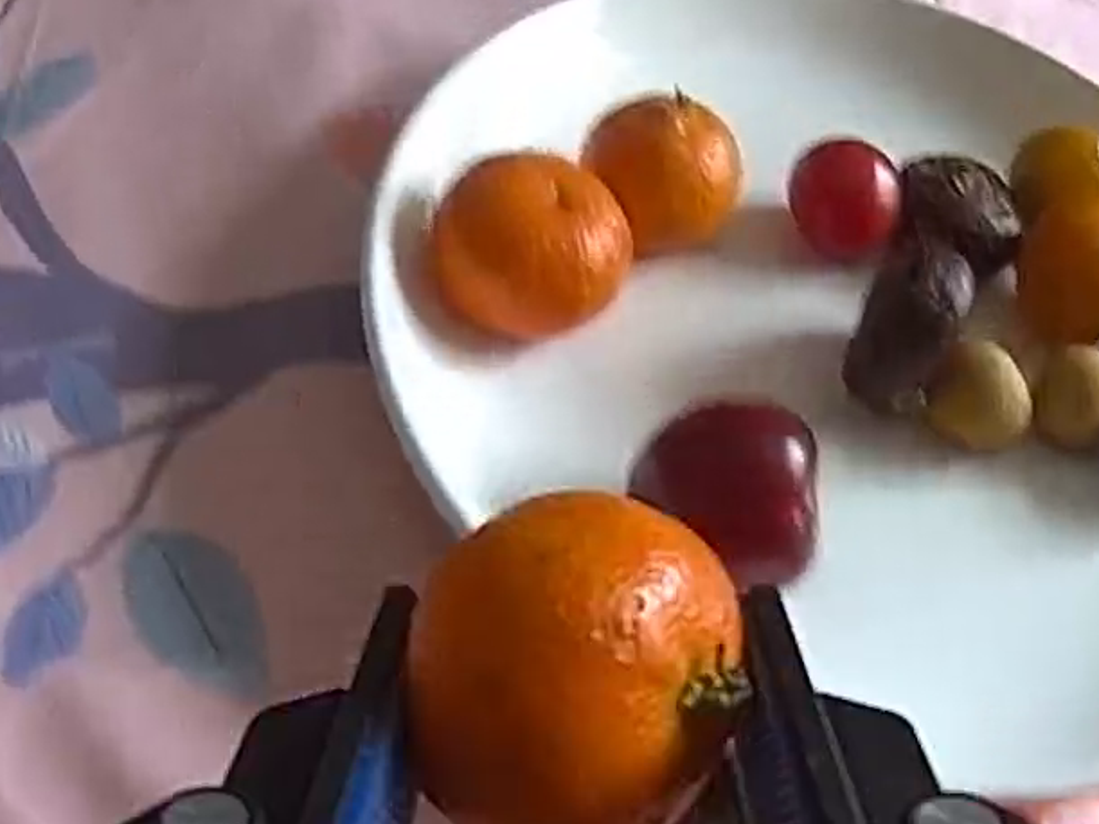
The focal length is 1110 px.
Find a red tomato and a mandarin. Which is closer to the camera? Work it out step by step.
Red tomato: pixel (840, 193), depth ≈ 27.9 cm
Mandarin: pixel (580, 639), depth ≈ 9.5 cm
Comparison: 9.5 < 27.9
Closer to the camera: mandarin
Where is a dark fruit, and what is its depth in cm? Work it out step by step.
Location: (731, 468)
Opposite edges: (672, 419), (815, 539)
Size in pixels = √((815 − 672)² + (539 − 419)²) = 187 px
Actual size ≈ 3.6 cm
Depth = focal length × actual size / size in pixels = 1110 × 3.6 / 187 = 21.4 cm
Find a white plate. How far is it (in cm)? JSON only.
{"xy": [1060, 632], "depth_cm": 22.8}
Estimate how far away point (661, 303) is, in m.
0.275
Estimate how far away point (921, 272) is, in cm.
24.2
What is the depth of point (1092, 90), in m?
0.321
